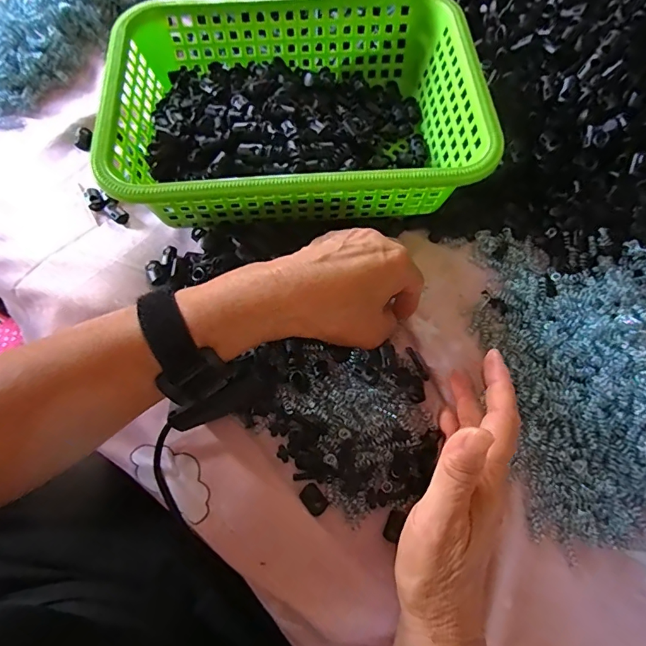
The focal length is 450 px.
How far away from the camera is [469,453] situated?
0.224 meters

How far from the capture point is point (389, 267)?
0.934 ft

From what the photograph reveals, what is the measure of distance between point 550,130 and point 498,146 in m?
0.091

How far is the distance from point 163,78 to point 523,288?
0.381 m

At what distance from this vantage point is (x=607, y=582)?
0.294 meters

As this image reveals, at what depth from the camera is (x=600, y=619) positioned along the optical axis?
28.2 centimetres

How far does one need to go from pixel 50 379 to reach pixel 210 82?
31.4 cm

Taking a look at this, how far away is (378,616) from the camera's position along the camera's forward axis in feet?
0.886

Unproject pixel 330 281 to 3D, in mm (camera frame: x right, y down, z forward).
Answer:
(4, -24, 261)

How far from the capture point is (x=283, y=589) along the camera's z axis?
280 mm

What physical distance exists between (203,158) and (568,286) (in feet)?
1.013

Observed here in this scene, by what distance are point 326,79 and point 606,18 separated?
23.3 cm

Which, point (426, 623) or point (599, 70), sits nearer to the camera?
point (426, 623)

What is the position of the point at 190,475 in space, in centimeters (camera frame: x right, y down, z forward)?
(-9.2, 10.6, 31.1)

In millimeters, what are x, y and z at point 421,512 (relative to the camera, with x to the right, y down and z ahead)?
(51, 98, 231)

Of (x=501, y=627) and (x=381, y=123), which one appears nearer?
(x=501, y=627)

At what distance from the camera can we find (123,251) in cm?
38.1

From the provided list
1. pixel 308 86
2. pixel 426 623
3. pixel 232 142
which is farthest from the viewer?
pixel 308 86

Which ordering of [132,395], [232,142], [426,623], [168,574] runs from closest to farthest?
[426,623] < [132,395] < [168,574] < [232,142]

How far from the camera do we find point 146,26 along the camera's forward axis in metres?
0.399

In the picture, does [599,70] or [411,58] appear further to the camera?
[411,58]

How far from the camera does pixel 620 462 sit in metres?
0.311

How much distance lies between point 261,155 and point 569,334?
273 mm
